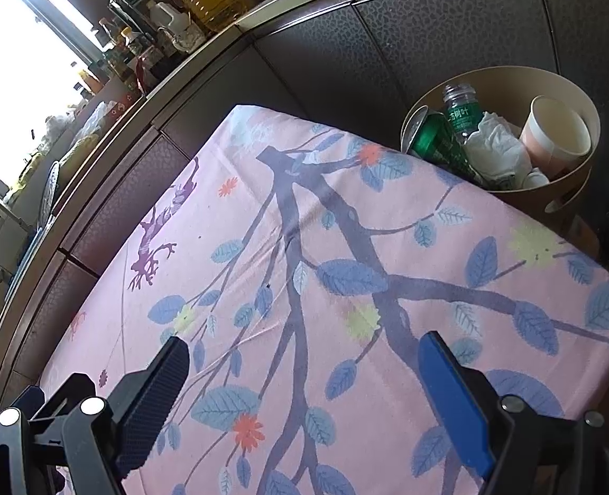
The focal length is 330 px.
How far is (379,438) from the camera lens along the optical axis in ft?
0.494

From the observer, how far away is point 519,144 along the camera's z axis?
0.840ft

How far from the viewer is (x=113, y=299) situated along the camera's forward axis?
431 millimetres

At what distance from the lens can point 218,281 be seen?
0.296m

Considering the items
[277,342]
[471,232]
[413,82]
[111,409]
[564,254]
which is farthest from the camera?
[413,82]

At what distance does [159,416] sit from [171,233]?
37.0 cm

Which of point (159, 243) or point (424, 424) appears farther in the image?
point (159, 243)

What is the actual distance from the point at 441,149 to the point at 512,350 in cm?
16.8

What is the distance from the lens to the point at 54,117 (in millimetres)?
884

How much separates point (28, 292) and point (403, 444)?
83.9cm

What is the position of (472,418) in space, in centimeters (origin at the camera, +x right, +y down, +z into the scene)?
(4.4, 4.5, 6.9)

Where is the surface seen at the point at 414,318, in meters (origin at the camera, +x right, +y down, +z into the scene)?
(0.064, 0.041, 0.176)

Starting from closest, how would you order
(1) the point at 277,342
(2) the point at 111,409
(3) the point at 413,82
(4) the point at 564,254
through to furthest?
(2) the point at 111,409, (4) the point at 564,254, (1) the point at 277,342, (3) the point at 413,82

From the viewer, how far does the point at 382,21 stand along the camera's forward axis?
1.722 feet

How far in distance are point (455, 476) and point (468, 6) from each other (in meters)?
0.618

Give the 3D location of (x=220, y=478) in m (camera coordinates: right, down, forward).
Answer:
(-0.060, 0.164, 0.183)

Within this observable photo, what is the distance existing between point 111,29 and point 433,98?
131.8 centimetres

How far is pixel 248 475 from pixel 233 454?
21 millimetres

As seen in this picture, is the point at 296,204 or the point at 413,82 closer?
the point at 296,204

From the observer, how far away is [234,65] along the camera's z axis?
31.13 inches

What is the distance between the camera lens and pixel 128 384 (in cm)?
8.1

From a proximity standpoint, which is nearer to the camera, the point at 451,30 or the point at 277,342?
the point at 277,342

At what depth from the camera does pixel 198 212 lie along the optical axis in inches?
15.89
